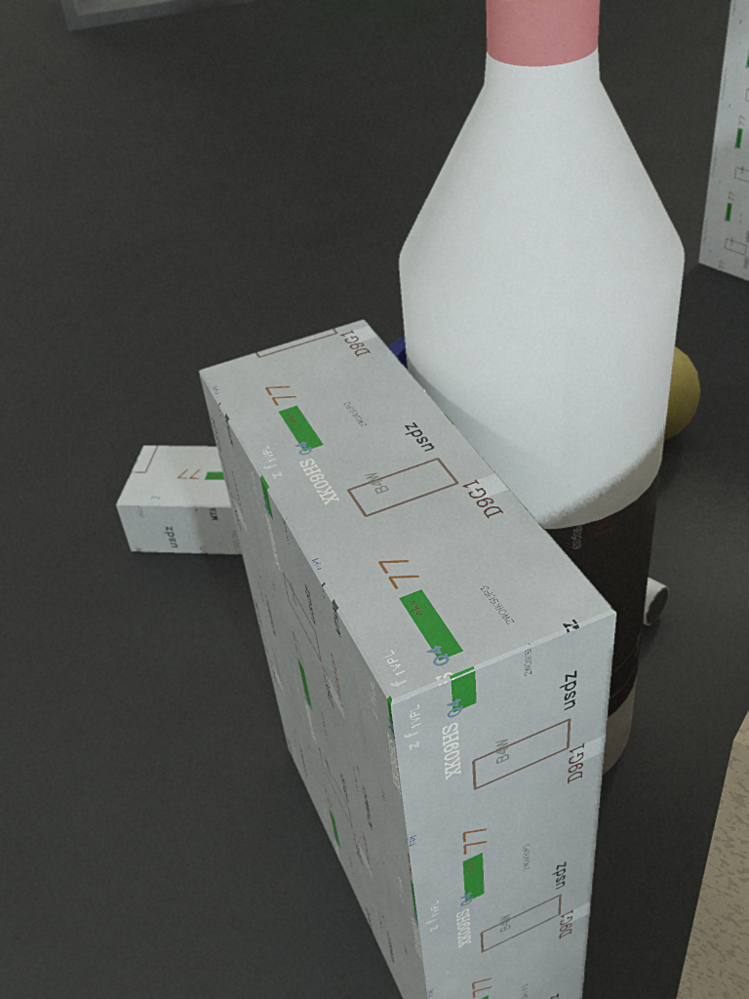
When the bottle at (x=554, y=307) and the box at (x=421, y=664) are compared by distance to the camera, the closer is the box.
Pixel (x=280, y=620) lies at roughly 14.3 in from the camera.
The distance from the camera to pixel (x=328, y=180) is 36.7 in.
From the lens, pixel (x=384, y=325) is about 29.3 in away.
The actual distance between the box at (x=421, y=664) and pixel (x=152, y=848) is close to 10.1 in.
Relative to the camera, pixel (x=336, y=309) sits at a depth of 30.2 in.
